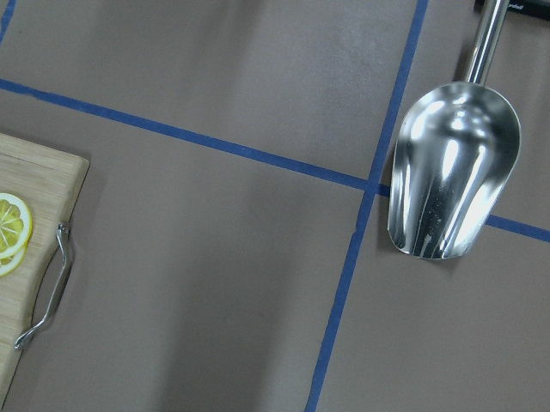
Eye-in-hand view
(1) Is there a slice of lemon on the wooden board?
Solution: Yes, at the left edge.
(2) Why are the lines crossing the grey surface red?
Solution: They're blue, not red.
(3) is pixel (302, 336) closer than 60 cm to the camera
Write 1 for yes and 0 for no.
Solution: 1
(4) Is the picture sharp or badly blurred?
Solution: Fairly sharp overall.
(5) What's the range from the camera to the metal scoop seen at (451, 171) (cm)?
Solution: Approx. 32.4 cm.
